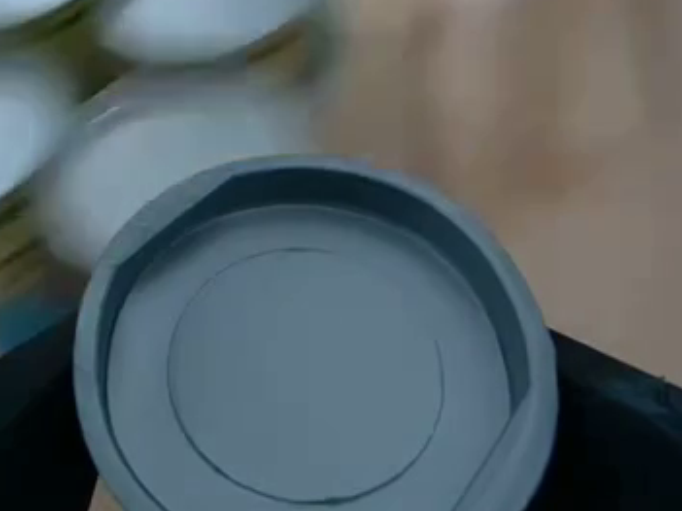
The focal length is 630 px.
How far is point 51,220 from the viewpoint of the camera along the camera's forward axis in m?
0.156

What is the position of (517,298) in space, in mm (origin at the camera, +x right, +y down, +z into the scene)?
(23, 6, 90)

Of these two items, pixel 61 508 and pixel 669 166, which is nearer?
pixel 61 508

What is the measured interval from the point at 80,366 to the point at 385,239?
4.8 cm

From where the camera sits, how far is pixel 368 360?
3.56 inches

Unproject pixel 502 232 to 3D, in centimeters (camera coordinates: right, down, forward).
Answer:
(7.8, -1.2, 32.7)

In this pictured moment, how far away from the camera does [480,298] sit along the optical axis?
0.311ft

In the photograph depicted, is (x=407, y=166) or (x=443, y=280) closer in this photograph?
(x=443, y=280)

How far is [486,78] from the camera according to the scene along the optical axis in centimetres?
38.8

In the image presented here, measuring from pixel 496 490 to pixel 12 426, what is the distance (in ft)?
0.184

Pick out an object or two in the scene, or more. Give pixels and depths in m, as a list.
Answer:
- grey-topped can (309, 383): 0.088 m

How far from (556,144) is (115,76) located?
0.830ft

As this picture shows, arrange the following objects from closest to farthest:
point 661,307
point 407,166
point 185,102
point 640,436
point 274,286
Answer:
point 640,436 < point 274,286 < point 185,102 < point 661,307 < point 407,166

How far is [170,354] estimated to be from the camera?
0.286ft

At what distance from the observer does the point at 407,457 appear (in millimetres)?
86

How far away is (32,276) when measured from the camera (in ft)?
0.550

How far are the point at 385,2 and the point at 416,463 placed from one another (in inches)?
15.51

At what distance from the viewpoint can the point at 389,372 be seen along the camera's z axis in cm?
9.0
